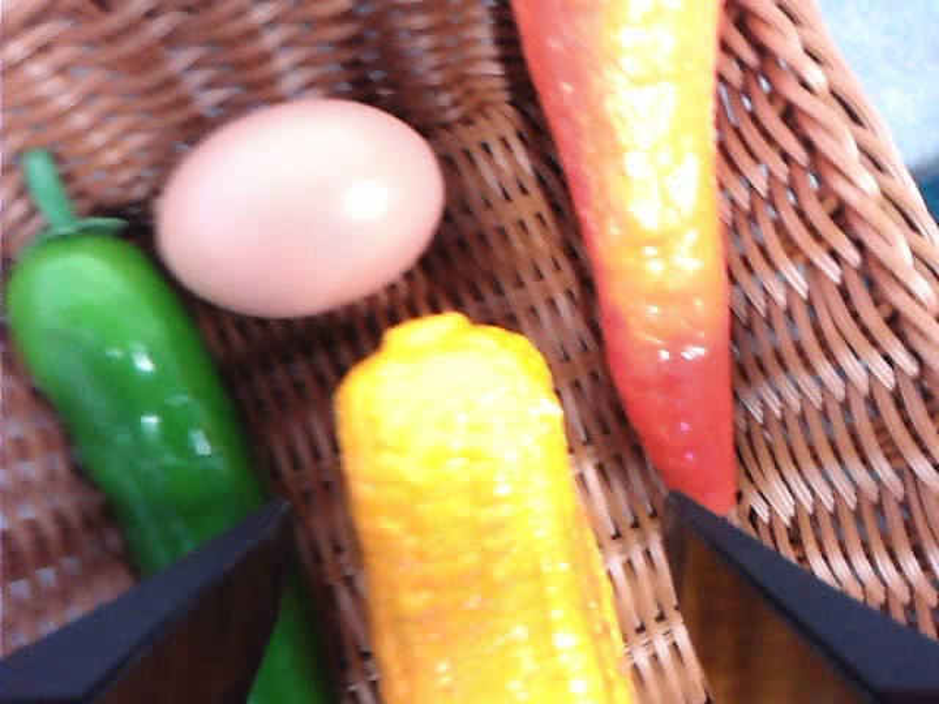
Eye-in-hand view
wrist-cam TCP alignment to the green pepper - Left by 7.1 cm, then up by 1.9 cm.
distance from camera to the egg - 13.0 cm.
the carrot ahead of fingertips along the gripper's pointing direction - 2.4 cm.
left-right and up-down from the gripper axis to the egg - Left by 3.6 cm, then up by 5.2 cm.
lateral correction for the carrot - Right.
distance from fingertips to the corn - 1.1 cm.
